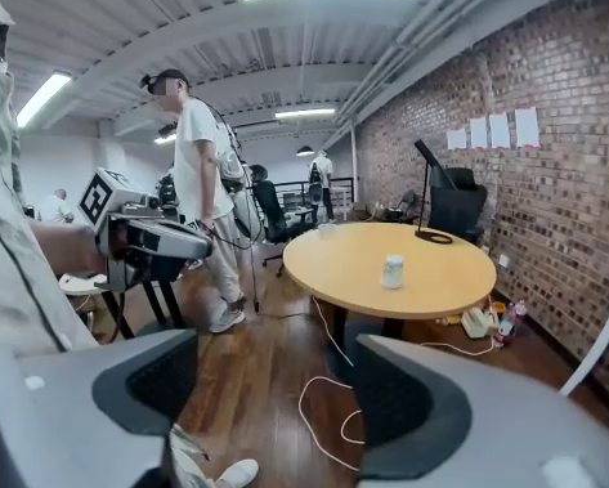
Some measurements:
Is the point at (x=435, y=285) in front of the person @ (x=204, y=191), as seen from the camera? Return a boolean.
true
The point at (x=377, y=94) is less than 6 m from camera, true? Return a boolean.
true
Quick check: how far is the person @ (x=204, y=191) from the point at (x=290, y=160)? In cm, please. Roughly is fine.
470
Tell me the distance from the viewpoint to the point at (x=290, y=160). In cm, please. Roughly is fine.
515
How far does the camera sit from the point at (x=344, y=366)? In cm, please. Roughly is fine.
112
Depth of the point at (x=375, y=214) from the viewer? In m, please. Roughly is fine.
4.22
